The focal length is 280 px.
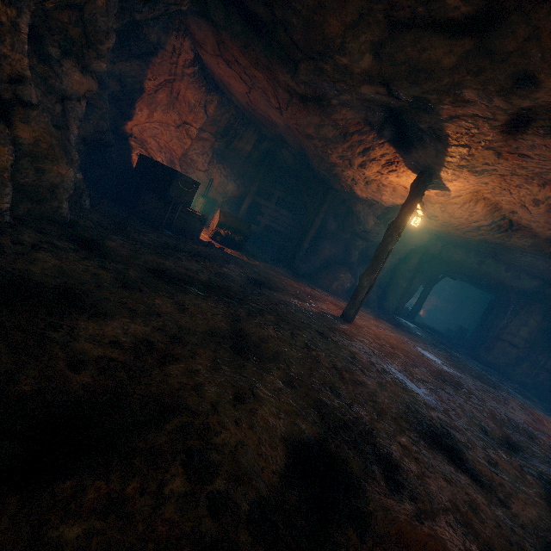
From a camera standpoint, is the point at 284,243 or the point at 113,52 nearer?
the point at 113,52

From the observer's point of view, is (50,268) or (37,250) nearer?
(50,268)

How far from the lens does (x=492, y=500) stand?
283 cm

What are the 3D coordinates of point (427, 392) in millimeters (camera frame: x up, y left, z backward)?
(-2185, -2846, -5160)

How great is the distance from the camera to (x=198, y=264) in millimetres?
5805

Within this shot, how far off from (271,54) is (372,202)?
8063 millimetres

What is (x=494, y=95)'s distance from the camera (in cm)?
404

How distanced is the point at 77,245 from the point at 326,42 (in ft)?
16.2

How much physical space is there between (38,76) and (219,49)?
4.41 m

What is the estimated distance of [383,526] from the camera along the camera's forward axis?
1755 millimetres

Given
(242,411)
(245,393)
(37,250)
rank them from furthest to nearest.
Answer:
1. (37,250)
2. (245,393)
3. (242,411)

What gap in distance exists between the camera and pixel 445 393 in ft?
18.2

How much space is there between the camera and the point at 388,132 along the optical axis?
705cm

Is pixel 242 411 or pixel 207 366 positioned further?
pixel 207 366

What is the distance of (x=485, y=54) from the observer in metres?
3.52

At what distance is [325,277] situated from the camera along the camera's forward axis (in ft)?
44.5

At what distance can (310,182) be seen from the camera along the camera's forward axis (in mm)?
13164

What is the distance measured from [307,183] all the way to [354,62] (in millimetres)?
8609

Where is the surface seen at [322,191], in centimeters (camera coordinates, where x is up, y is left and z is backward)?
(400, -224, -1312)

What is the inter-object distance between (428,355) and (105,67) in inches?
440

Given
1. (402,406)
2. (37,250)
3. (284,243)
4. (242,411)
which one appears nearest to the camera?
(242,411)

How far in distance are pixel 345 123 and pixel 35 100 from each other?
20.5 feet

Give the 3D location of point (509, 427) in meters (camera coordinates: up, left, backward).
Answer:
(-3.12, -4.80, -5.66)
